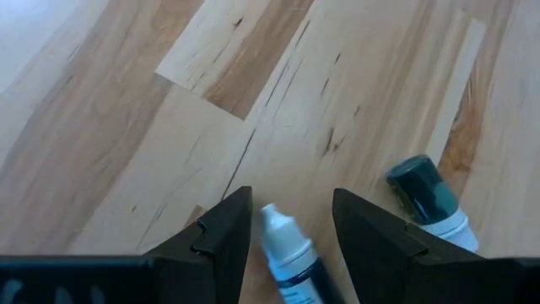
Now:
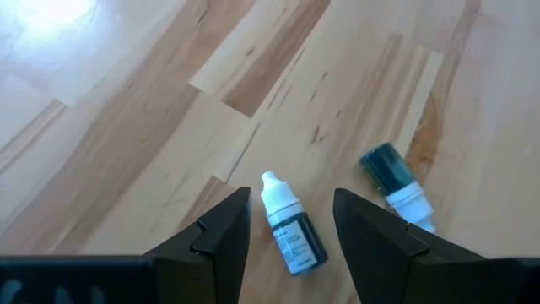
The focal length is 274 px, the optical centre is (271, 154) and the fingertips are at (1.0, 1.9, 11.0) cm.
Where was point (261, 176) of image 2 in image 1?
[262, 210]
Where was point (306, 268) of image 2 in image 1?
out of view
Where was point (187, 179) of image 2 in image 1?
[163, 213]
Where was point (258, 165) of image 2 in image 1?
[257, 187]
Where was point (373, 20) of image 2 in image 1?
out of view
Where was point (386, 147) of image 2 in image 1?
[426, 165]
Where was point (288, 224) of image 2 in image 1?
[299, 282]
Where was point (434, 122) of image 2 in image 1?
[473, 118]
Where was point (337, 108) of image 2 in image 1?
[356, 103]
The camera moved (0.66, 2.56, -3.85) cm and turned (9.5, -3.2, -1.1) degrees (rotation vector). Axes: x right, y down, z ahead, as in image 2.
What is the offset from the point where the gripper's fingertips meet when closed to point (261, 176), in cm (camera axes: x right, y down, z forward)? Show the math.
Same point in image 1: (262, 210)
Lens distortion: small
Without the rotation = (262, 210) rotated by (-9.5, 3.2, 1.1) degrees = (276, 259)
Disparity in y = 259 - 176 = 83 px
Pixels from centre = 259 - 154 = 105 px
Depth = (focal length · move down - pixels from centre · move ahead) / disparity = (274 · 2.56 - 105 · (-3.85)) / 83 = (701.44 - (-404.25)) / 83 = 1105.69 / 83 = 13.3 cm
Right of the camera = (x - centre x) · depth / focal length = (261 - 271) · 13.3 / 274 = -0.5 cm
Down from the camera = (y - centre y) · depth / focal length = (176 - 154) · 13.3 / 274 = 1.1 cm
From the fingertips = (right, down, depth) - fingertips = (-0.5, 1.1, 13.3) - (1.0, 1.9, 11.0) = (-1.5, -0.8, 2.3) cm
Would closing now pinch that exact spot? no
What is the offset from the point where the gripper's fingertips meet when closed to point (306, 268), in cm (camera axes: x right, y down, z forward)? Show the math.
Same point in image 1: out of view, so can't triangulate
Depth by eye ≈ 11.9 cm
Right of the camera = (x - centre x) · depth / focal length = (306 - 271) · 11.9 / 274 = 1.5 cm
Down from the camera = (y - centre y) · depth / focal length = (268 - 154) · 11.9 / 274 = 5.0 cm
From the fingertips = (right, down, depth) - fingertips = (1.5, 5.0, 11.9) - (1.0, 1.9, 11.0) = (0.5, 3.1, 0.9) cm
Would closing now pinch that exact spot? no
